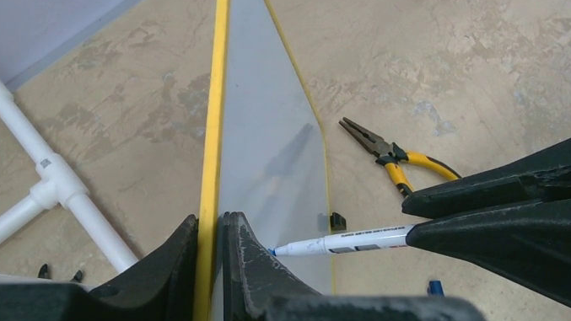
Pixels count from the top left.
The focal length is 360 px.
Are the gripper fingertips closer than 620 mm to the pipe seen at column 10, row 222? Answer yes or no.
Yes
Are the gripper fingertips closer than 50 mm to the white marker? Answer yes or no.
No
